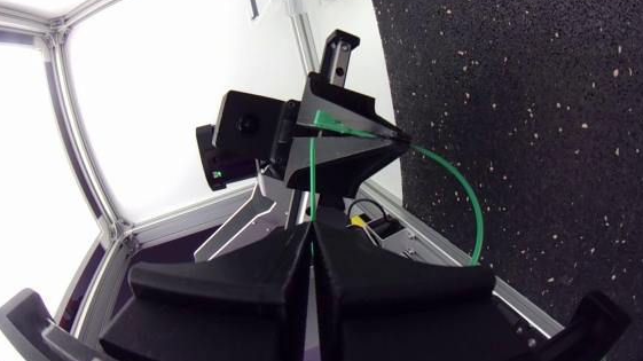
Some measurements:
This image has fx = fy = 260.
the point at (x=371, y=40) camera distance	0.41 m.
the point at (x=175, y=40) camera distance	0.56 m.
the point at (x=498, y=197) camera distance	0.27 m.
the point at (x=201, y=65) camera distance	0.61 m.
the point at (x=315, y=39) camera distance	0.64 m.
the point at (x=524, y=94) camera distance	0.19 m.
